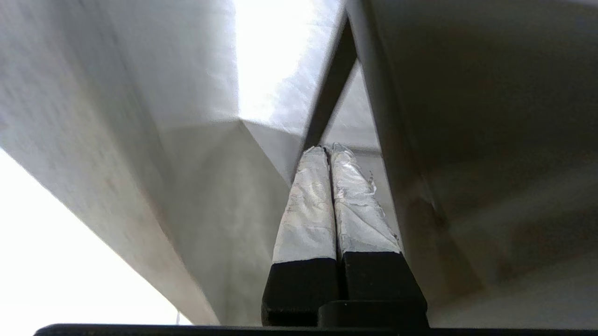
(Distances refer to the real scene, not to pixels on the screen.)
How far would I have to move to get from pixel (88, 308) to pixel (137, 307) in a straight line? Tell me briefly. Pixel (88, 308) and pixel (137, 307) are 3.5 in apart.
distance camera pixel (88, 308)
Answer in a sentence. From the viewpoint of this photo, pixel (88, 308) is 23.0 in away.
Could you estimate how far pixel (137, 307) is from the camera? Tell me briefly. Pixel (137, 307) lies at roughly 23.6 in from the camera.
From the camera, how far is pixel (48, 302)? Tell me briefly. The distance from the camera to pixel (48, 302) is 22.8 in.
